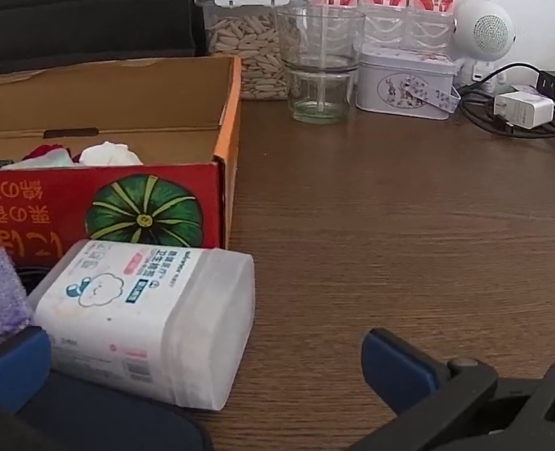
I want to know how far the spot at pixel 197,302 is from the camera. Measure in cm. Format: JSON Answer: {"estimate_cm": 17.0}
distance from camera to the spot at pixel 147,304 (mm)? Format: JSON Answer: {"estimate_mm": 169}
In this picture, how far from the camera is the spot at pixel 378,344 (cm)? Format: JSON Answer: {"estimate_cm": 12.6}
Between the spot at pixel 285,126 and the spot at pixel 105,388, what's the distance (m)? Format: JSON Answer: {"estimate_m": 0.334}
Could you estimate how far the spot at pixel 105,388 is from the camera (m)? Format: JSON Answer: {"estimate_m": 0.168}
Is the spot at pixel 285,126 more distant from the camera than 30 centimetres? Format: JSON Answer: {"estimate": true}
